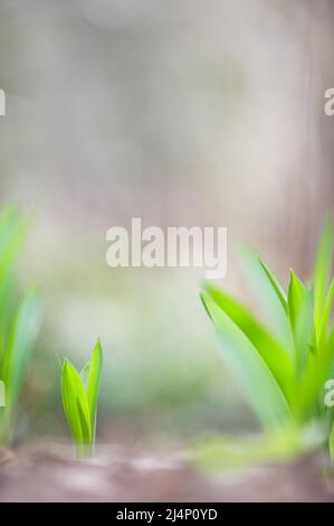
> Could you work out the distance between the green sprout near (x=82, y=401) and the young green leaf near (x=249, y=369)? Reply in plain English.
It comes to 101 mm.
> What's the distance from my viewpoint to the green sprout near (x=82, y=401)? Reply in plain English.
About 611 mm.
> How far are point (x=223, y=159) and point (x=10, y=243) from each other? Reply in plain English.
About 138 mm, straight-line.
